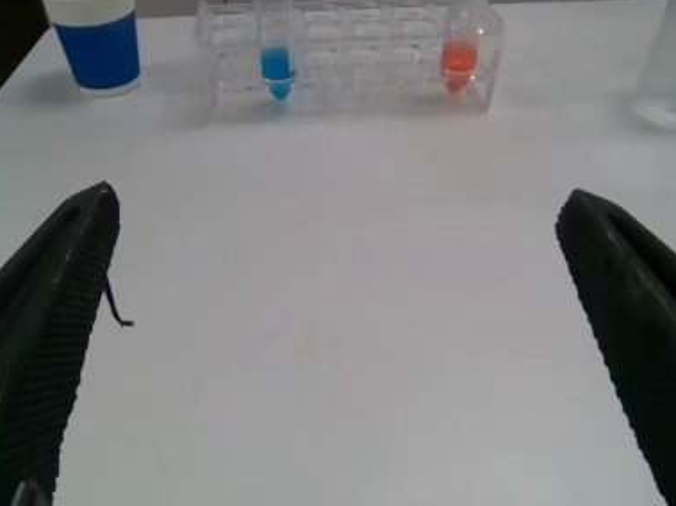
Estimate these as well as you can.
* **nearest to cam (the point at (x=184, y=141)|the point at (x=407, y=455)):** The point at (x=407, y=455).
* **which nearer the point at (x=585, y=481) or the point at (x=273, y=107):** The point at (x=585, y=481).
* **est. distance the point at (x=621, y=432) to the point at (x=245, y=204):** 249 mm.
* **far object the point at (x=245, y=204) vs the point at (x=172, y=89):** The point at (x=172, y=89).
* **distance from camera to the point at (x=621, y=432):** 279 mm.
